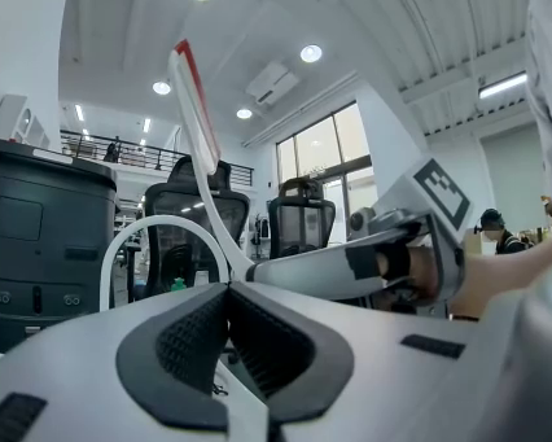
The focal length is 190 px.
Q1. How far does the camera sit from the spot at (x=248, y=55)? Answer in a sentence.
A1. The camera is separated from the spot at (x=248, y=55) by 342 cm.

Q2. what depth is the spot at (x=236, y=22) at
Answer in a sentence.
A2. Measured from the camera, the spot at (x=236, y=22) is 267 cm away.

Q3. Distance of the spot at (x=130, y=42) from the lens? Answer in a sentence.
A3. Measured from the camera, the spot at (x=130, y=42) is 235 cm away.

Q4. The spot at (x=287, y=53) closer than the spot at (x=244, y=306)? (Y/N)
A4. N

